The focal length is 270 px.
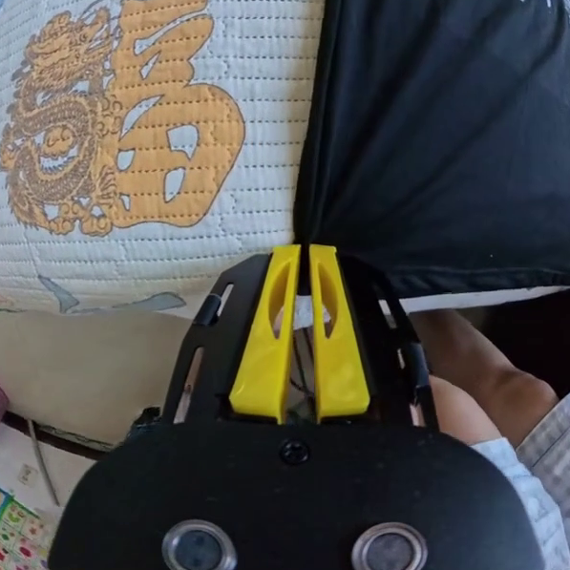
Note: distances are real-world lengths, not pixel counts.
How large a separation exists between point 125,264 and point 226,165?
0.092 meters

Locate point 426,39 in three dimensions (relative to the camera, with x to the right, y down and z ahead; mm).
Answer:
(94, -159, 113)

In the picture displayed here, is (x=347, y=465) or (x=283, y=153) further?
(x=283, y=153)

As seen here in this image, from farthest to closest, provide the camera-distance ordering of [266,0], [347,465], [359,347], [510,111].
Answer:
[510,111], [266,0], [359,347], [347,465]

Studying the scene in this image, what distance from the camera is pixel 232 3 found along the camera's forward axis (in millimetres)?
102

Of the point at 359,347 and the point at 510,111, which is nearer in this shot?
the point at 359,347

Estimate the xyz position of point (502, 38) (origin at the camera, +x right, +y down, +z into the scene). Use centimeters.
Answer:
(17.4, -18.8, 10.7)

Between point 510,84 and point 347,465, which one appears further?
point 510,84

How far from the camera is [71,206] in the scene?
0.140m

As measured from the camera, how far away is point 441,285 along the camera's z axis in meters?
0.196

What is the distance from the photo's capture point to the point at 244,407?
67mm

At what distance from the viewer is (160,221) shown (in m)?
0.151

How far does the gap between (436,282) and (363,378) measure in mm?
161

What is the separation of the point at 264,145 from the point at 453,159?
0.132 meters

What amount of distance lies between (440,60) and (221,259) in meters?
0.201

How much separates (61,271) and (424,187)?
26.3 cm

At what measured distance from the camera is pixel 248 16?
10.7 centimetres

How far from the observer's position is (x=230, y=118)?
0.134 metres

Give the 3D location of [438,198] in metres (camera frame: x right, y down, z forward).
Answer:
(0.108, -0.058, 0.162)

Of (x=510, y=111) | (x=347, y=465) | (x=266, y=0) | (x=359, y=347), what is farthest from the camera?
(x=510, y=111)

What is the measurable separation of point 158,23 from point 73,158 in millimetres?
101

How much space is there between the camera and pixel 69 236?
14.7 centimetres

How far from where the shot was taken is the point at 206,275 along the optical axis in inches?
6.65
